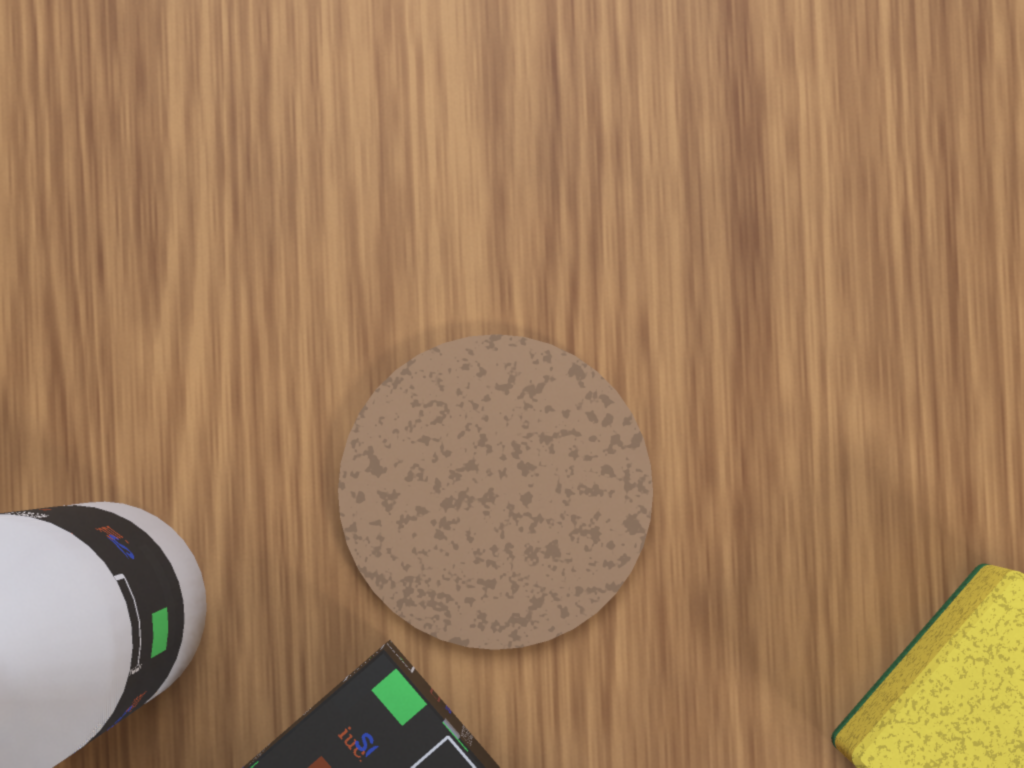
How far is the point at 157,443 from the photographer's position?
1.937ft

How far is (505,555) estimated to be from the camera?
585 mm

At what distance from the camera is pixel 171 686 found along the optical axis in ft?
1.93

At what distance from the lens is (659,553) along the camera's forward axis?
589 mm

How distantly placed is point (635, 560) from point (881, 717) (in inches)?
3.24

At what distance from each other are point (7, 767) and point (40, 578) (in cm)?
4.1

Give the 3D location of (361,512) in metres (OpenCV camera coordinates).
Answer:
(-0.043, 0.037, 0.586)

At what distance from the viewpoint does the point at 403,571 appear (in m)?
0.58

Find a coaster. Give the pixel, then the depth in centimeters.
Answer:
[495, 491], 58.6 centimeters

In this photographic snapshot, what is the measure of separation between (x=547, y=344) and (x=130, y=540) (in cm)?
13.5

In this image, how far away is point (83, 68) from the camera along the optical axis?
59.4 centimetres

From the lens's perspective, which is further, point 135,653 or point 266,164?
point 266,164

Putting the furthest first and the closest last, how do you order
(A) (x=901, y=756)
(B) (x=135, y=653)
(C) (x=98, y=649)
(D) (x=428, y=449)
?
(D) (x=428, y=449), (A) (x=901, y=756), (B) (x=135, y=653), (C) (x=98, y=649)

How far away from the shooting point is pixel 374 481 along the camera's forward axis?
1.922 ft

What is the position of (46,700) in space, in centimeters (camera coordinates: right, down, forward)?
(-9.7, 6.6, 42.8)

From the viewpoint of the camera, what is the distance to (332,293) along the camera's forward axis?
59.2 cm

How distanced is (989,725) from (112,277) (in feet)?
0.90

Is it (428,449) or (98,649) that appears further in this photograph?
(428,449)
